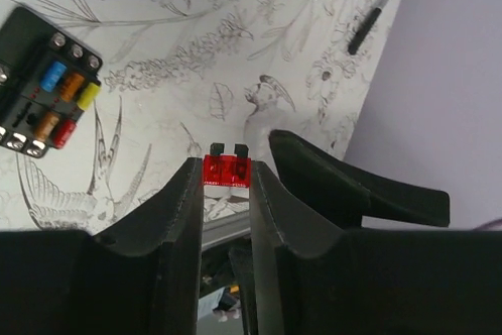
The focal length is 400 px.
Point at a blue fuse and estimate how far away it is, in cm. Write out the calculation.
Position in the image: (54, 72)
Edges: (43, 89), (61, 63)
Apparent size = sqrt((61 - 43)^2 + (89 - 63)^2) = 32 px
Real size ≈ 1.9 cm
Distance from the camera = focal length * real size / apparent size = 400 * 1.9 / 32 = 23.8 cm
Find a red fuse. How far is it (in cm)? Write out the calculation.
Position in the image: (64, 132)
Edges: (55, 145), (71, 121)
Apparent size = sqrt((71 - 55)^2 + (145 - 121)^2) = 29 px
Real size ≈ 1.9 cm
Distance from the camera = focal length * real size / apparent size = 400 * 1.9 / 29 = 26.2 cm
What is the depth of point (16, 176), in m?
0.281
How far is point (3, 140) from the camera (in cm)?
25.9
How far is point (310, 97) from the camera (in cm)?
55.1
